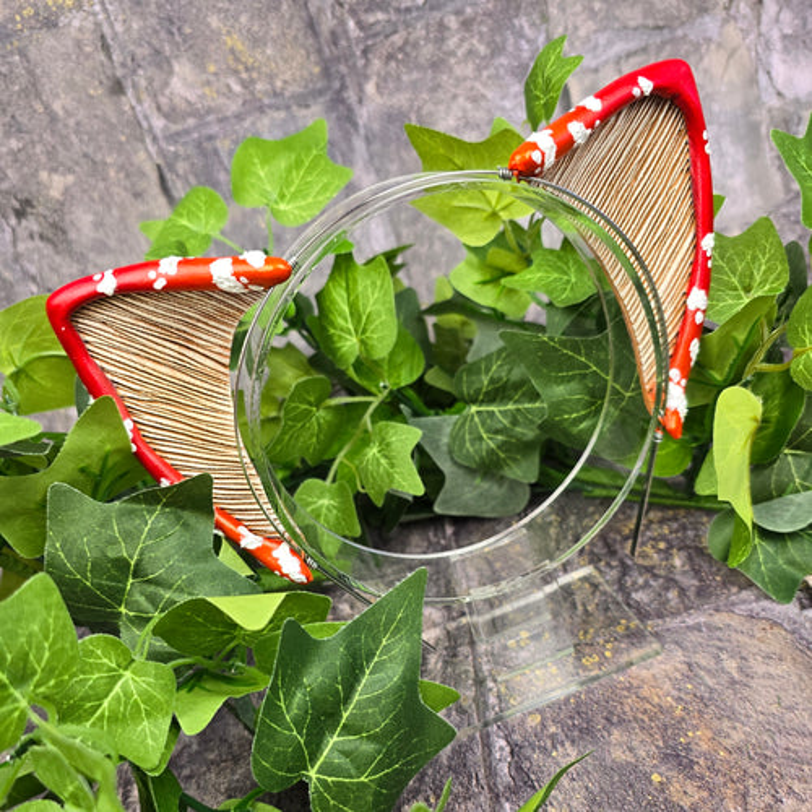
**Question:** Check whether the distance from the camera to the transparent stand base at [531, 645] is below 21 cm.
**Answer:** No.

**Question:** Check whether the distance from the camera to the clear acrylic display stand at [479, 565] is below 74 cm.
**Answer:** Yes.

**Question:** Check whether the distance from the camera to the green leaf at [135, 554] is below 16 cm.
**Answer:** No.

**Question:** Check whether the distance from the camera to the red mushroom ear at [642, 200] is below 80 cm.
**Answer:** Yes.

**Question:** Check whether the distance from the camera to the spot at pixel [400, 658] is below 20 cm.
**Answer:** No.

